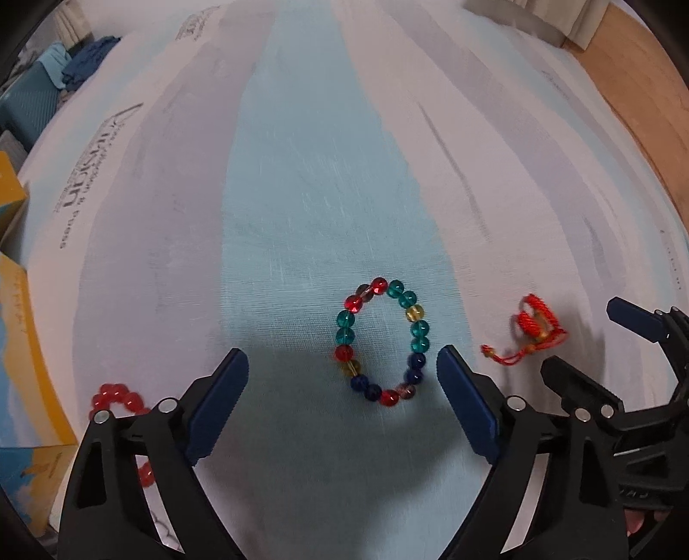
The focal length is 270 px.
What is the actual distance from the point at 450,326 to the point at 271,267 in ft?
0.38

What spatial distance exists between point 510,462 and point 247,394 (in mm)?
128

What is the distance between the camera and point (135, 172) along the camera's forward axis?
7.22 inches

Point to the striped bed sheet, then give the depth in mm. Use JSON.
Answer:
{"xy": [302, 172], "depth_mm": 185}

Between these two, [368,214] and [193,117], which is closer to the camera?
[368,214]

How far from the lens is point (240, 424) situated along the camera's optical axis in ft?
0.41

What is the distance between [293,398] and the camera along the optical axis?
0.431ft

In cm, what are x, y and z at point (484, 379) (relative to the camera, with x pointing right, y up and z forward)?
(5.2, -3.5, 8.2)

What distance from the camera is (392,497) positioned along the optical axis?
114 mm

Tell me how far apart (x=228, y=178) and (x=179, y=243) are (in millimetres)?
63

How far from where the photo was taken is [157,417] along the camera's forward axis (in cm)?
5.9

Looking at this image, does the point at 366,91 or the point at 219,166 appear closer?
the point at 219,166

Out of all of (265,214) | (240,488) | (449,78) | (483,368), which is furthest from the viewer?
(449,78)

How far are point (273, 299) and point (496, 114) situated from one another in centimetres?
35.7

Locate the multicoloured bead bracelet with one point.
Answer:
(381,345)

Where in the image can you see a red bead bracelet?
(116,399)

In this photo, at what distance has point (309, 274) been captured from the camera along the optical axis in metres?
0.15

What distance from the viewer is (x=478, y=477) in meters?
0.12

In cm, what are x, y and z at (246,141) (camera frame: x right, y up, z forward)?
(-8.3, 12.4, 19.8)

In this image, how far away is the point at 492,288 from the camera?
159 millimetres
